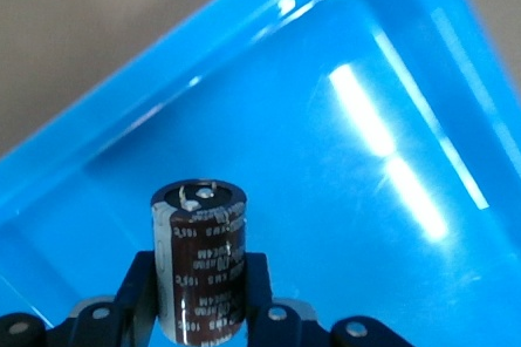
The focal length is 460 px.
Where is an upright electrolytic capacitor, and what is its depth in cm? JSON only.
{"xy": [198, 260], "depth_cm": 13.4}
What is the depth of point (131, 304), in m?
0.126
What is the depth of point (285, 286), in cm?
22.5
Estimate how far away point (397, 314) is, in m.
0.232
